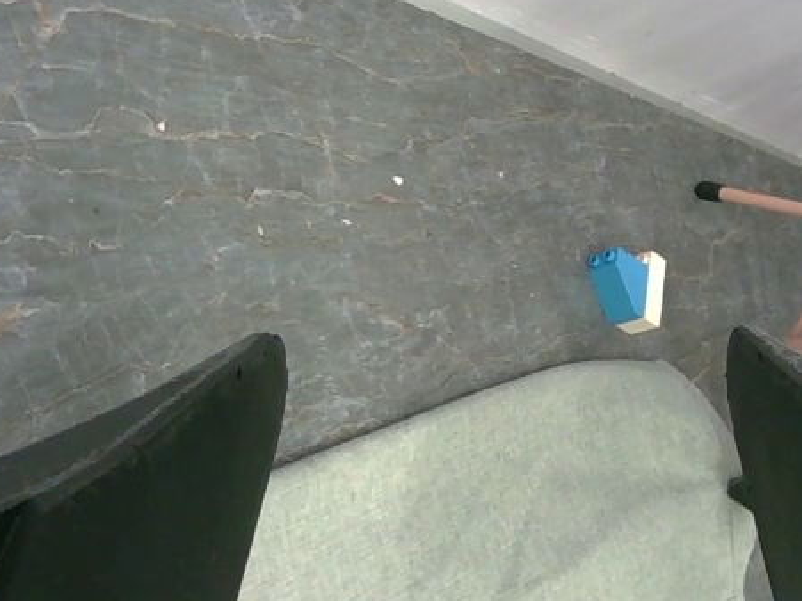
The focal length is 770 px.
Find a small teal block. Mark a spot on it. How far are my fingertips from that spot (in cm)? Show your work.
Where the fingertips would meet: pixel (501, 345), depth ~ 14.9 cm
Small teal block: pixel (617, 272), depth ~ 61.9 cm
Forward = object depth - fingertip depth = 61.9 - 14.9 = 47.0 cm
Right of the fingertips ~ 8.7 cm
Down from the fingertips ~ 0.0 cm
Total distance = sqrt(forward**2 + right**2 + down**2) = sqrt(47.0**2 + 8.7**2 + 0.0**2) = 47.8 cm
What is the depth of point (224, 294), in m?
0.430
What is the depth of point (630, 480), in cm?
60.2
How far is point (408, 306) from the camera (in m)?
0.509
